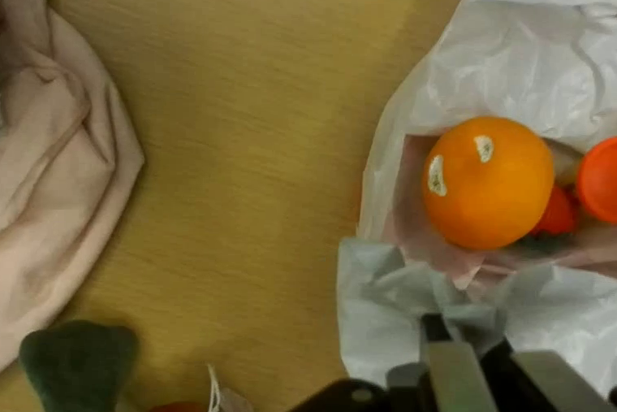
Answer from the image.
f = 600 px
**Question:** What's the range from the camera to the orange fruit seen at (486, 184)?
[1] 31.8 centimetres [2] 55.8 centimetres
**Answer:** 1

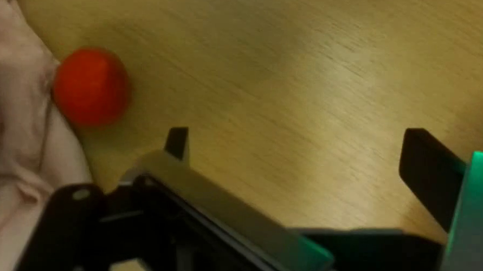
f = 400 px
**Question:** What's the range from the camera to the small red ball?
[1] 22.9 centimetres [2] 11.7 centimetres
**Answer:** 1

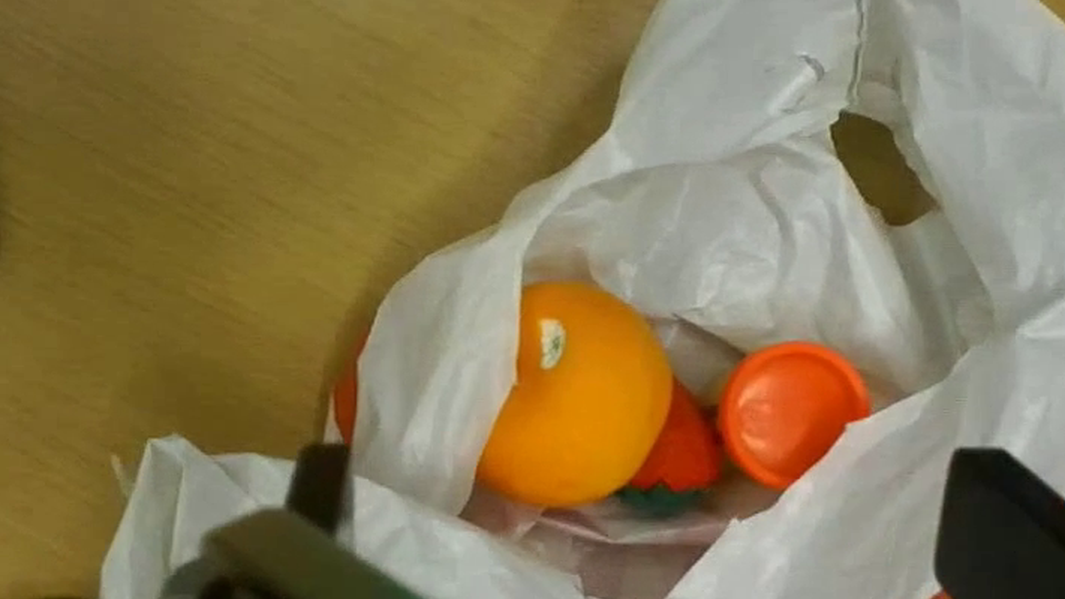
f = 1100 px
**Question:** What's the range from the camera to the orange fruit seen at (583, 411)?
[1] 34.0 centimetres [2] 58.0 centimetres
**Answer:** 1

